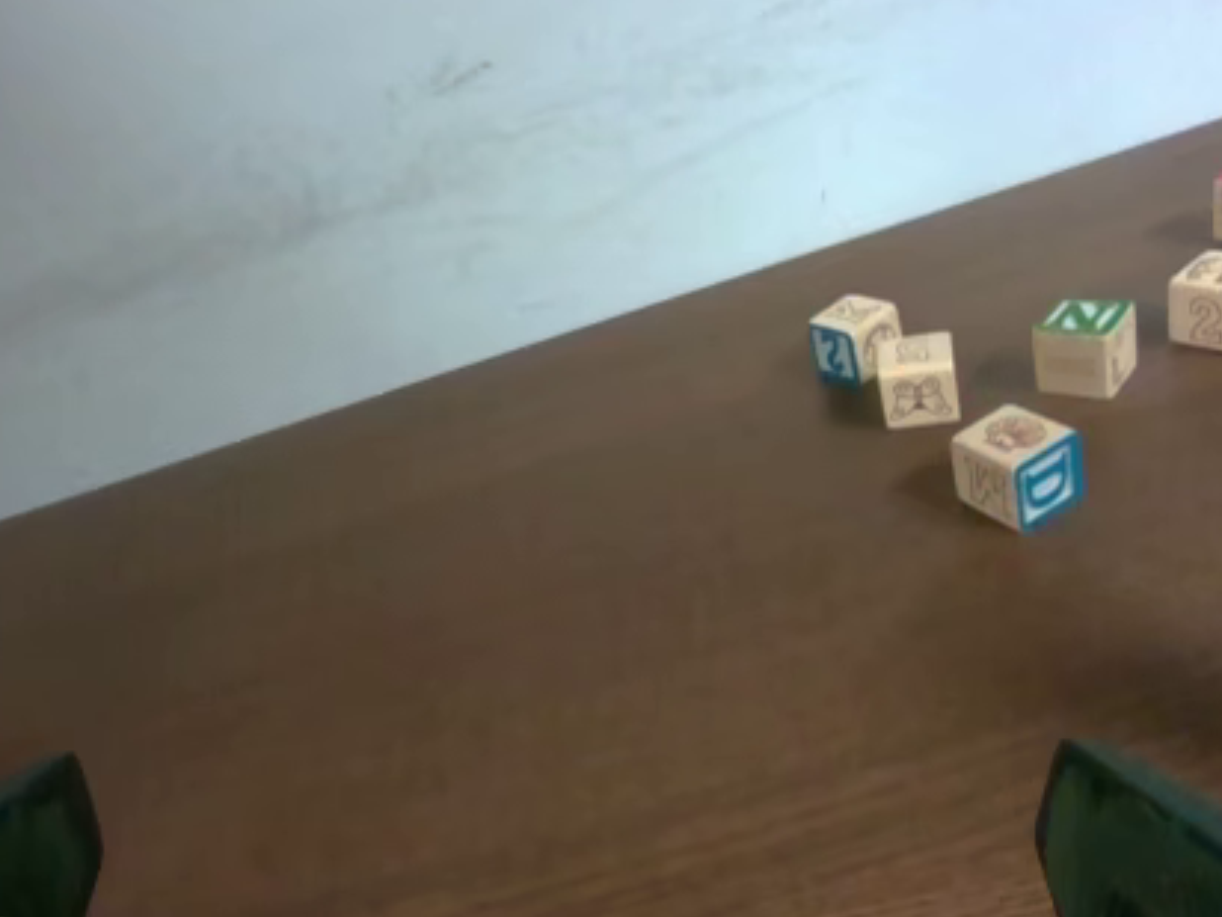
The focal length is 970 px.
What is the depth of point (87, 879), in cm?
9.3
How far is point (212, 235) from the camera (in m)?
0.58
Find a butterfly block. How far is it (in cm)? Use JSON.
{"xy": [1084, 336], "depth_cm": 38.1}
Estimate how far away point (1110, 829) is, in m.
0.08
